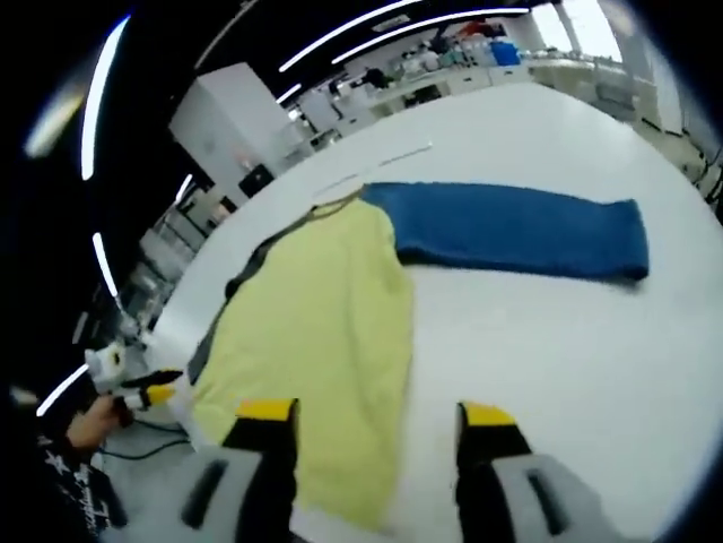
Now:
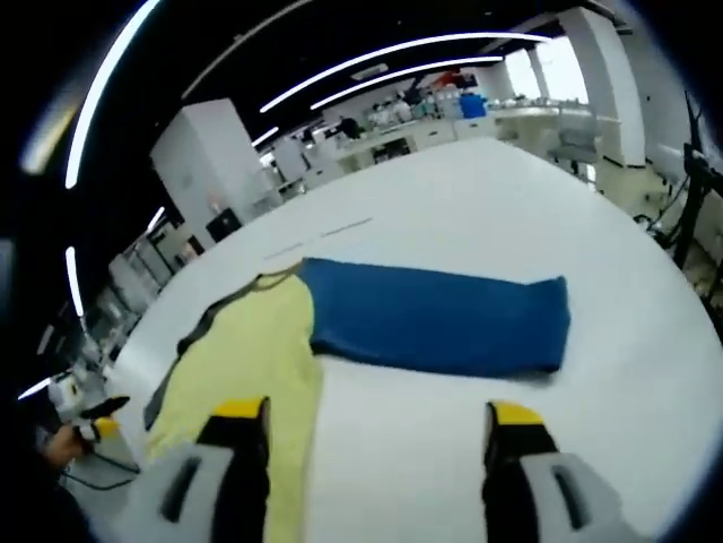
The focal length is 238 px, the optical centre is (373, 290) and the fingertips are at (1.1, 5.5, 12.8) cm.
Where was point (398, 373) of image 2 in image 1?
[492, 276]
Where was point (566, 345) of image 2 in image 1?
[649, 257]
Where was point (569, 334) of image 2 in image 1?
[650, 248]
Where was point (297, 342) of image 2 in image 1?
[377, 256]
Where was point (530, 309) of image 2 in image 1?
[608, 224]
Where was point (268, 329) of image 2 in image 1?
[337, 251]
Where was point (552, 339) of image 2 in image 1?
[636, 250]
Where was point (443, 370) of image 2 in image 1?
[538, 272]
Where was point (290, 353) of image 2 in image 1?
[369, 270]
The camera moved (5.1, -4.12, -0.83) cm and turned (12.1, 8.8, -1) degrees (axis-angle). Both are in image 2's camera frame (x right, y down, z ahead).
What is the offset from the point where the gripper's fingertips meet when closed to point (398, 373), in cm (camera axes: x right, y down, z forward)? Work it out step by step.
In image 1: (492, 276)
Lens distortion: too large to triangulate
Depth ~ 18.5 cm
Right of the camera ~ 2.1 cm
Down from the camera ~ 6.8 cm
Offset = (right, down, depth) - fingertips = (2.1, 6.8, 18.5) - (1.1, 5.5, 12.8) = (1.0, 1.3, 5.7) cm
Between the fingers? no
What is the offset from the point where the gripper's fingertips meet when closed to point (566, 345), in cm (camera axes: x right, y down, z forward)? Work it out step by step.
In image 1: (649, 257)
Lens distortion: too large to triangulate
Depth ~ 13.3 cm
Right of the camera ~ 14.7 cm
Down from the camera ~ 4.2 cm
Offset = (right, down, depth) - fingertips = (14.7, 4.2, 13.3) - (1.1, 5.5, 12.8) = (13.6, -1.3, 0.5) cm
Between the fingers? no
